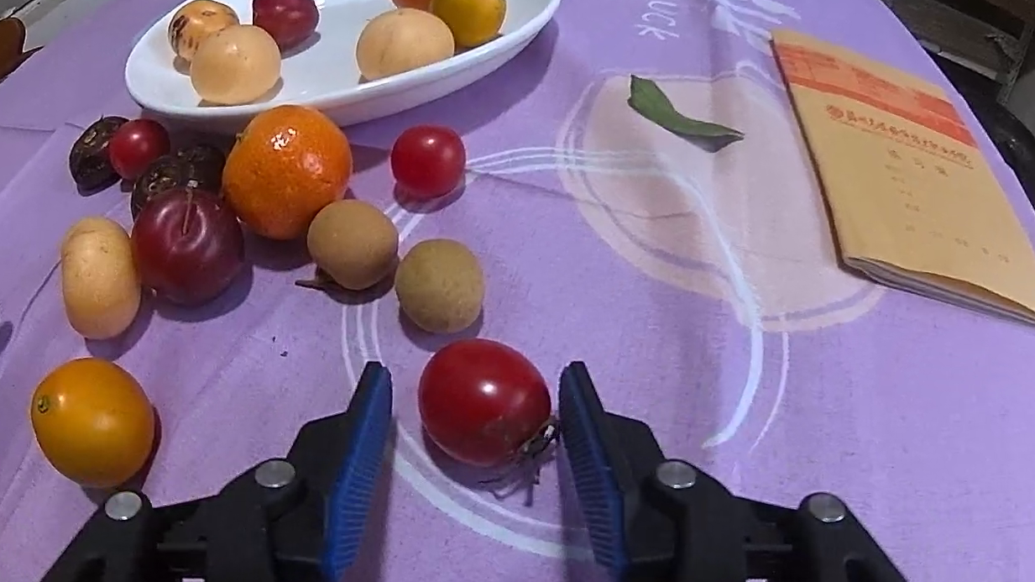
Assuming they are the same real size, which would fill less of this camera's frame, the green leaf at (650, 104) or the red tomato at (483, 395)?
the green leaf

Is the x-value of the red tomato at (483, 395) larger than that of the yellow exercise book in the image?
no

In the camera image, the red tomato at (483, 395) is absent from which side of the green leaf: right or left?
right

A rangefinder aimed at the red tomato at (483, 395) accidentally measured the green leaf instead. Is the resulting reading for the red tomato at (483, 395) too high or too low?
too high

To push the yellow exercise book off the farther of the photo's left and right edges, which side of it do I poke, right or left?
right

